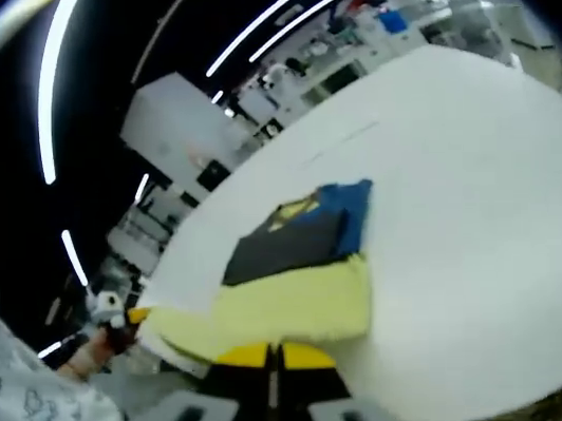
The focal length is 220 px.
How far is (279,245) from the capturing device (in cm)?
41.2

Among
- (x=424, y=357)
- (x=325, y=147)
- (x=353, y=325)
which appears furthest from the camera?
(x=325, y=147)

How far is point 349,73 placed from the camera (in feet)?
8.96

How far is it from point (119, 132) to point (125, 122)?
256 mm

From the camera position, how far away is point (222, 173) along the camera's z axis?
2.88 meters

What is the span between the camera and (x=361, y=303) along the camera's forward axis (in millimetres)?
219

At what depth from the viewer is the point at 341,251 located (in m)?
0.29

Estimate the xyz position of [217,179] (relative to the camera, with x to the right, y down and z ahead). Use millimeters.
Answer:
(-844, -421, 2855)

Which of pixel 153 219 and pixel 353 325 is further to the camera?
pixel 153 219

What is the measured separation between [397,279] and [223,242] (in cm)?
59.4

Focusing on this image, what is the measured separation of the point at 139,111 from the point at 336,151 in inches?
127.03

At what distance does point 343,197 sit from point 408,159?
13.6cm

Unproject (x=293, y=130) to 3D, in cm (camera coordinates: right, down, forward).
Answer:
(6.5, -41.5, 108.8)

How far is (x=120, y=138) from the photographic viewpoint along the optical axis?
2.98 m

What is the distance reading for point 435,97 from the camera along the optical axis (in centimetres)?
37.6

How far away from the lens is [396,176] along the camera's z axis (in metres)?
0.33

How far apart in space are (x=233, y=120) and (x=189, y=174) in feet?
3.47

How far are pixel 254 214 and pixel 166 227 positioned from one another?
225.03 inches

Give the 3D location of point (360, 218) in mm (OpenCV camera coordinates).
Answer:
(118, 10, 313)

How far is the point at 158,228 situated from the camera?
535.1cm

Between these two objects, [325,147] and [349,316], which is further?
[325,147]

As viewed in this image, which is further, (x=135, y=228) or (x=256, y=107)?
(x=135, y=228)

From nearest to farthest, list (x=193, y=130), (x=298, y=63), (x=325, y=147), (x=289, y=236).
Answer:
(x=289, y=236) → (x=325, y=147) → (x=193, y=130) → (x=298, y=63)
